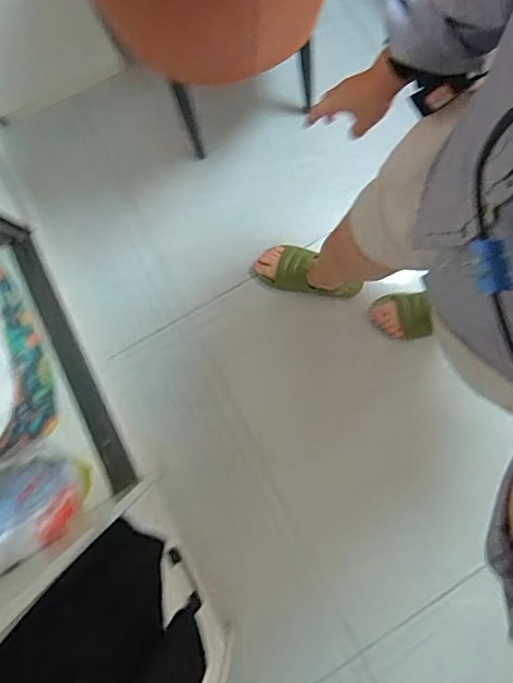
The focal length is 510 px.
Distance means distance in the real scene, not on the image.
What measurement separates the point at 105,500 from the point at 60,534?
0.190 meters

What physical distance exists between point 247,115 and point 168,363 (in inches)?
27.52

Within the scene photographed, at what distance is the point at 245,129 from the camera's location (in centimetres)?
135.1

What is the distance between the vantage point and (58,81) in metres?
1.295

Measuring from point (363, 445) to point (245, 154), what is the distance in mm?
820

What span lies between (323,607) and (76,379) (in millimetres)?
757

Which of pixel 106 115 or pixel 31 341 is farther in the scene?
pixel 106 115

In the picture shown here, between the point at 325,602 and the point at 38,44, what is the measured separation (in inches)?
57.99

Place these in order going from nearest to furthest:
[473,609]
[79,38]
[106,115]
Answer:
1. [79,38]
2. [473,609]
3. [106,115]

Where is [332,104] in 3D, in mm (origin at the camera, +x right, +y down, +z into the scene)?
(95, -299, 583)

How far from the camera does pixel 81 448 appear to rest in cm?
123.9

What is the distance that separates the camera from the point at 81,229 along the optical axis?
4.279 ft

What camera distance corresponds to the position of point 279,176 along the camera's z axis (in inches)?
53.87

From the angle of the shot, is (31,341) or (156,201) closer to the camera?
(31,341)

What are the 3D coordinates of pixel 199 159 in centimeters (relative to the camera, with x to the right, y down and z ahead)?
(-16.3, -52.2, 136.8)

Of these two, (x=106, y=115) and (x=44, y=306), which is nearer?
(x=44, y=306)

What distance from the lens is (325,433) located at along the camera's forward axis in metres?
1.368

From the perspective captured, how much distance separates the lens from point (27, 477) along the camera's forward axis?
1.021m

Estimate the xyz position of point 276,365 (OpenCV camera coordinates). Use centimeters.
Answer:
(5.4, 3.6, 135.9)

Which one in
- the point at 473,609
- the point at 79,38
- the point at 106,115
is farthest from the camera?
the point at 106,115

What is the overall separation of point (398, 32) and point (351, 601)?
48.79 inches

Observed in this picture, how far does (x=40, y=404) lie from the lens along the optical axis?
1202mm

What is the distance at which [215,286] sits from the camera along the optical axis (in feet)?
4.421
